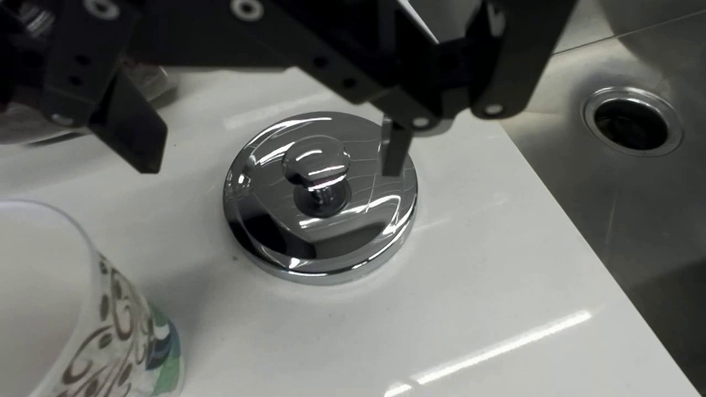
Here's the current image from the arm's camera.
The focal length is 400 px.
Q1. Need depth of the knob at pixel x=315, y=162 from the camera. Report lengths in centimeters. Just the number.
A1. 27.8

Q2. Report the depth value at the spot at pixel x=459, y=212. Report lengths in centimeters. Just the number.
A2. 26.7

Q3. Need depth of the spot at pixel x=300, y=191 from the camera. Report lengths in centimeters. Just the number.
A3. 26.8

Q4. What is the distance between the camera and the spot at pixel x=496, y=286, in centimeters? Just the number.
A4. 23.9

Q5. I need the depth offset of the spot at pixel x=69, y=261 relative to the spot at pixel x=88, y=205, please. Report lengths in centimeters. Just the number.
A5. -14.3

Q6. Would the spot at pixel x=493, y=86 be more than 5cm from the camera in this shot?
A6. yes

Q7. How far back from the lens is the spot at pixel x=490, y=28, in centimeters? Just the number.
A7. 8.7

